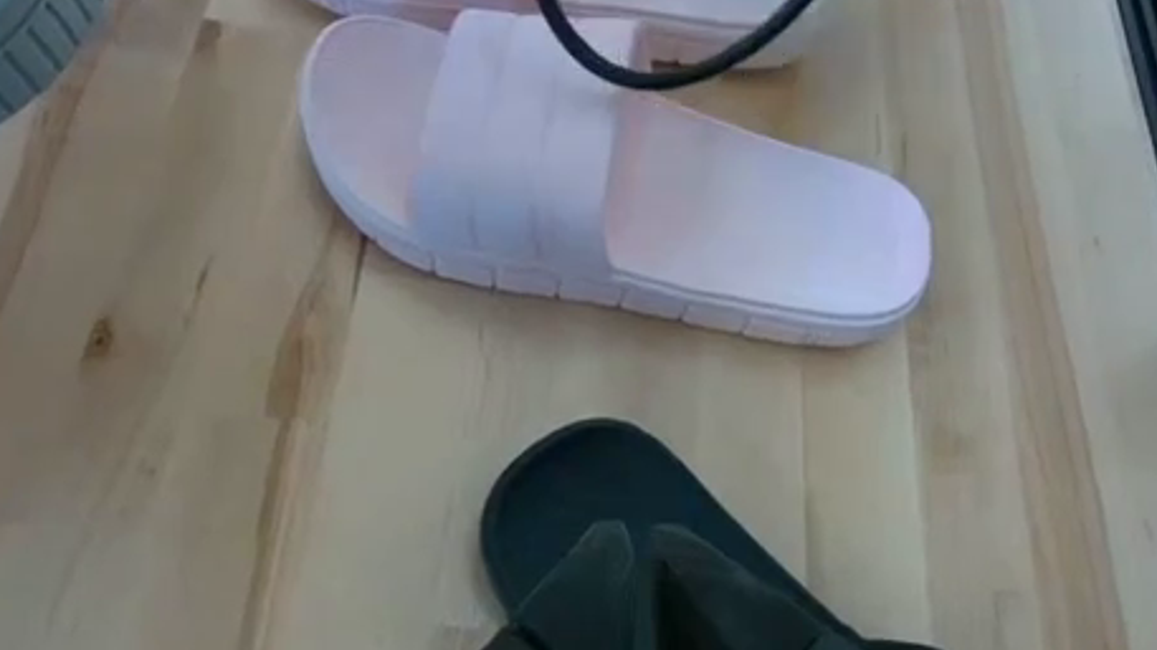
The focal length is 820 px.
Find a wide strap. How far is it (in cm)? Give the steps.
Position in the image: (522, 125)
Opposite edges: (426, 133), (613, 152)
Apparent size = √((613 - 426)² + (152 - 133)²) = 188 px
Actual size ≈ 6.9 cm
Depth = focal length · actual size / apparent size = 820 · 6.9 / 188 = 30.1 cm
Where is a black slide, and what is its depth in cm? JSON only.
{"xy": [596, 474], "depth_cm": 27.1}
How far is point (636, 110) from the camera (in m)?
0.340
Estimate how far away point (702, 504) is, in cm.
27.3
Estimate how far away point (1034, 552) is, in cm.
31.0
